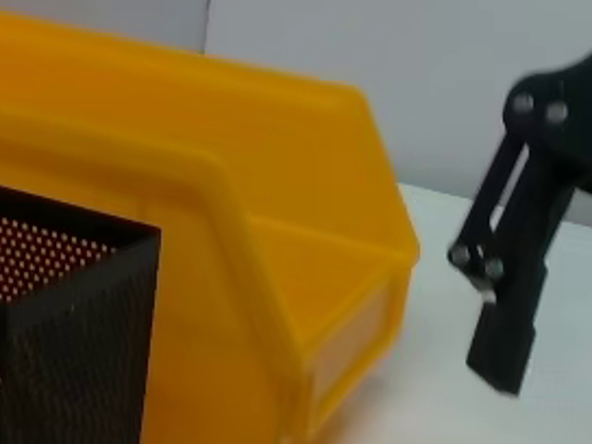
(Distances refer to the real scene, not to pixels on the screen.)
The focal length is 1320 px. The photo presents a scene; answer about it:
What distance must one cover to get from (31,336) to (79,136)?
112 millimetres

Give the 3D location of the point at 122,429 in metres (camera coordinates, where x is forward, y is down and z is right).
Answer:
(0.368, 0.057, -0.047)

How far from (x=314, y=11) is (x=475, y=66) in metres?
0.113

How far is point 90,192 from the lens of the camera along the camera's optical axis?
0.422 metres

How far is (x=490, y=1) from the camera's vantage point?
83.6 cm

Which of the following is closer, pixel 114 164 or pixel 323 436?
pixel 114 164

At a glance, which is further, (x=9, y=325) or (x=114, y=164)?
(x=114, y=164)

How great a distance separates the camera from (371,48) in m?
0.867

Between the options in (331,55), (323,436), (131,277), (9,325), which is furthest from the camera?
(331,55)

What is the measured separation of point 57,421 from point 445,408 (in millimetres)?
238

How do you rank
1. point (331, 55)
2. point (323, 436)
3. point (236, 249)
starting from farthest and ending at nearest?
point (331, 55)
point (323, 436)
point (236, 249)

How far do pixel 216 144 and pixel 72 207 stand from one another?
17.3 centimetres

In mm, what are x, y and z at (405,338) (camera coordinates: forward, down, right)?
(604, 53, 50)

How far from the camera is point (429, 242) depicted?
0.741 meters

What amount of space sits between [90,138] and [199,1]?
47.9cm

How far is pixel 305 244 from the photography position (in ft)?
1.749

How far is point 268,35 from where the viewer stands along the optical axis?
0.884 m

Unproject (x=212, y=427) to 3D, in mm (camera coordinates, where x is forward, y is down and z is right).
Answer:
(431, 66, -27)

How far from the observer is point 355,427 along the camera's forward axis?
0.511m

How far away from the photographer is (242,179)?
54.0cm

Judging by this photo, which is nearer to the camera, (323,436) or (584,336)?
(323,436)

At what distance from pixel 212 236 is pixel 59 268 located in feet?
0.171

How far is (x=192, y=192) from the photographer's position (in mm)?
405
